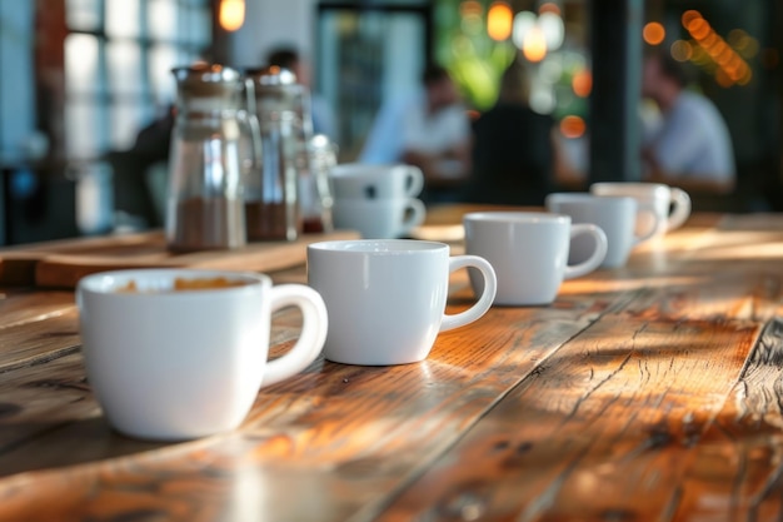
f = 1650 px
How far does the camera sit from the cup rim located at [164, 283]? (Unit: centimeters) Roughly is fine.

around 89 centimeters

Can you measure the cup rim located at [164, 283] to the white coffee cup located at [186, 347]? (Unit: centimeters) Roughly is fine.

around 6 centimeters

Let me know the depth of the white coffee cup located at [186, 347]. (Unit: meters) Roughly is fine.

around 0.84 meters

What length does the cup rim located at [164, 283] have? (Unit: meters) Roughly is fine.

around 0.10 meters

